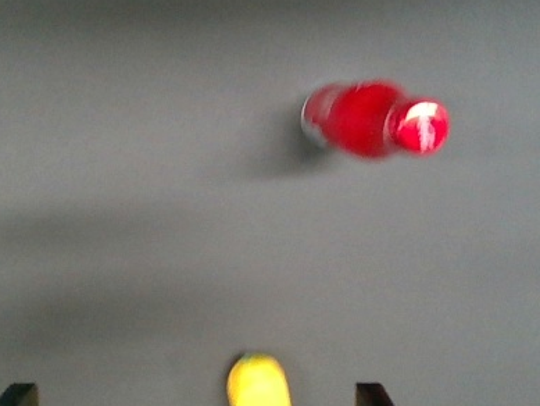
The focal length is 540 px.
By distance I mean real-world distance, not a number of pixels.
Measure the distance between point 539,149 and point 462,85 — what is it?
0.094 meters

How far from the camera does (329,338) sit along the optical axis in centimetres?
49.4

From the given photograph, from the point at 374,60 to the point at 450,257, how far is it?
7.51 inches

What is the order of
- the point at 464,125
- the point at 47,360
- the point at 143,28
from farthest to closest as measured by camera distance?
the point at 464,125
the point at 47,360
the point at 143,28

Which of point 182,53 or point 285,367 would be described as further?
point 285,367

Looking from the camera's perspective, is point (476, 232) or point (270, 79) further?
point (476, 232)

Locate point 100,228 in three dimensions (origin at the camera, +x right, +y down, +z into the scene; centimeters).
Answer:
(-14.3, 2.2, 43.9)

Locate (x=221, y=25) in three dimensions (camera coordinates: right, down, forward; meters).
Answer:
(-0.040, -0.142, 0.429)

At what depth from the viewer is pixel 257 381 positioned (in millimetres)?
455

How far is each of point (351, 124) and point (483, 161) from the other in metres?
0.211

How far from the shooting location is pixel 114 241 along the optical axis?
0.443m

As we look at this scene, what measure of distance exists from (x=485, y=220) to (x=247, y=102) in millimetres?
241

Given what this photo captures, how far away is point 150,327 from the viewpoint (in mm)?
462

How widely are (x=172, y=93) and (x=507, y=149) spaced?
0.975ft

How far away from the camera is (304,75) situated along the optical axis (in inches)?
17.64

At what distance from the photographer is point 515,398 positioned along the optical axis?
0.539 metres

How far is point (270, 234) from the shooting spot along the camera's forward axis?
467mm

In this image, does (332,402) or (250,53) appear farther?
(332,402)

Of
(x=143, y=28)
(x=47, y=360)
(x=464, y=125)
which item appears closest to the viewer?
(x=143, y=28)

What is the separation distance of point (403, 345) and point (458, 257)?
0.314ft

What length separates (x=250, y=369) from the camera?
1.514 feet

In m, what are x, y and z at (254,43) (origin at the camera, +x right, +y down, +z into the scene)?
(-0.013, -0.129, 0.436)

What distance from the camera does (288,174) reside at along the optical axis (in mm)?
460
